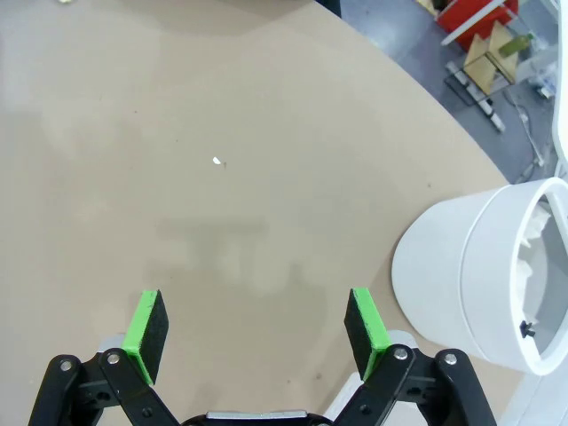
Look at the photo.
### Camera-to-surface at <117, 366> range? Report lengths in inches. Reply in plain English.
The surface at <117, 366> sits 3.3 inches from the camera.

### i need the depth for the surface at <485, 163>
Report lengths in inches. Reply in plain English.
The image puts the surface at <485, 163> at a depth of 12.9 inches.

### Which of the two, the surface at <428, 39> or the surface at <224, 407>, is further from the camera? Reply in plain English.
Of the two, the surface at <428, 39> and the surface at <224, 407>, the farther is the surface at <428, 39>.

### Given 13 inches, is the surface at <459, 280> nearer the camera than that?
Yes

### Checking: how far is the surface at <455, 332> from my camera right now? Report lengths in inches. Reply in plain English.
The distance between the lens and the surface at <455, 332> is 8.5 inches.

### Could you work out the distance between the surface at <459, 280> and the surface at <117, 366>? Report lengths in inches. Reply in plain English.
The straight-line distance between the surface at <459, 280> and the surface at <117, 366> is 8.0 inches.

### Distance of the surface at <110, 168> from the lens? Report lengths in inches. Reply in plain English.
The surface at <110, 168> lies at roughly 9.1 inches from the camera.

